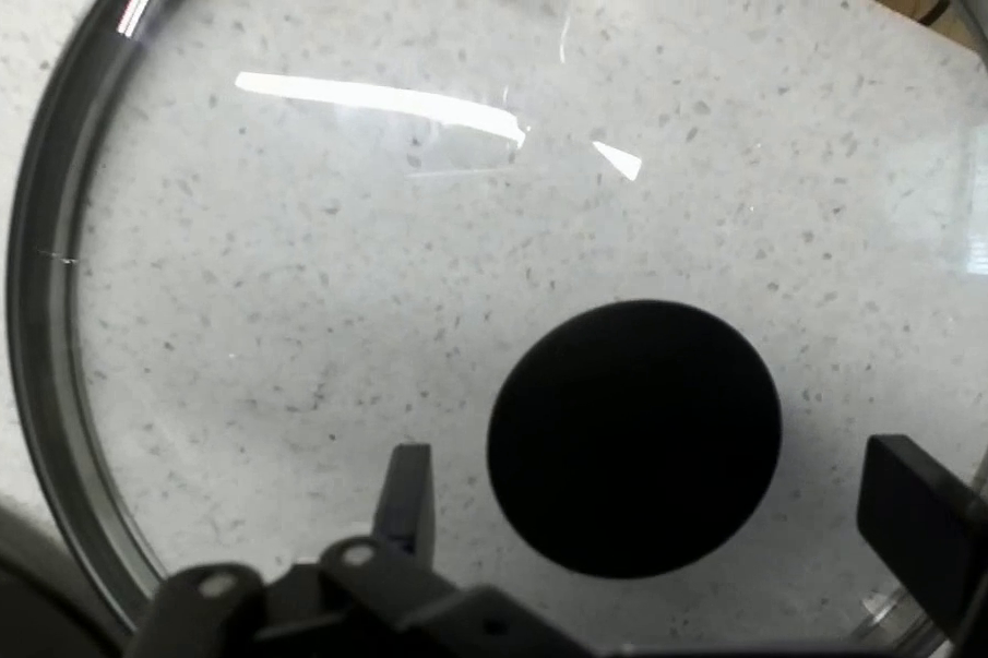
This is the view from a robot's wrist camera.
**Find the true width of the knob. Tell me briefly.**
The physical width of the knob comes out to 0.057 meters.

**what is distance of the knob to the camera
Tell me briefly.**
The estimated depth of the knob from the camera is 0.151 meters.

